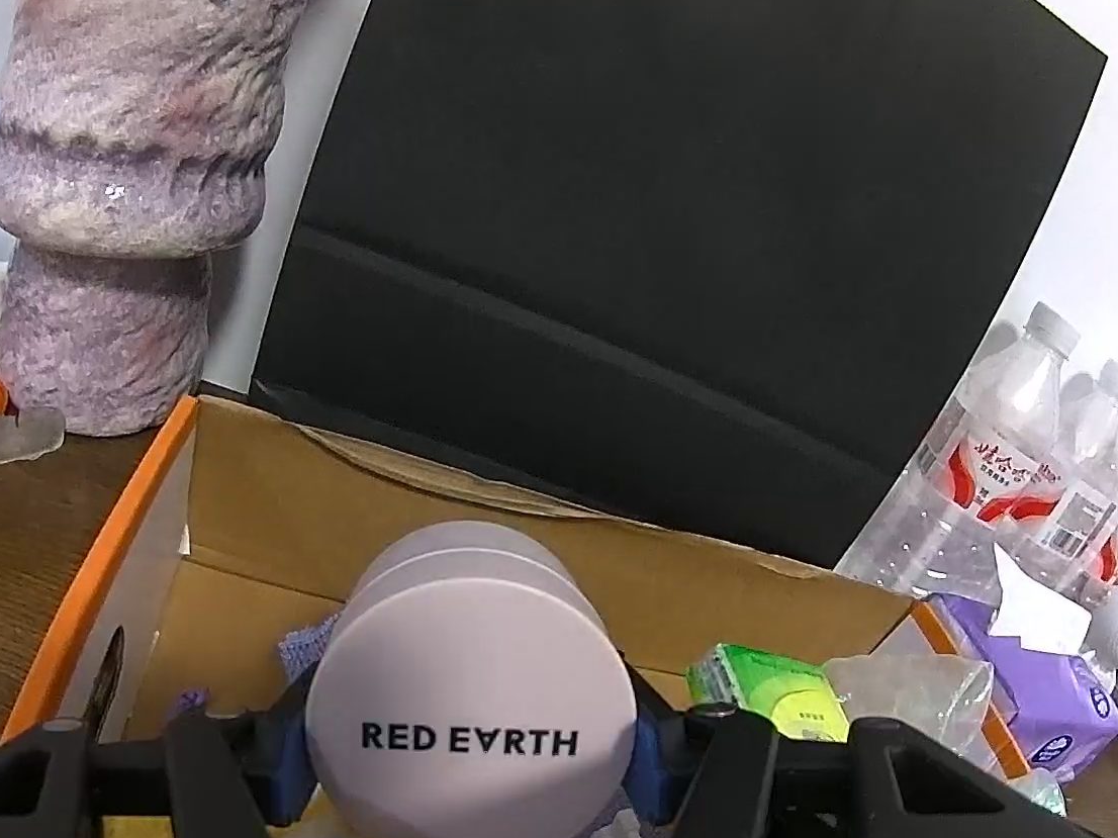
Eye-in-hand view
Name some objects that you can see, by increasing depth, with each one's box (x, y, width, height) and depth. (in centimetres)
1. green small box: [686, 644, 162, 98], 19.8 cm
2. cardboard box: [4, 397, 921, 342], 27.0 cm
3. clear plastic bottle: [839, 303, 240, 300], 36.7 cm

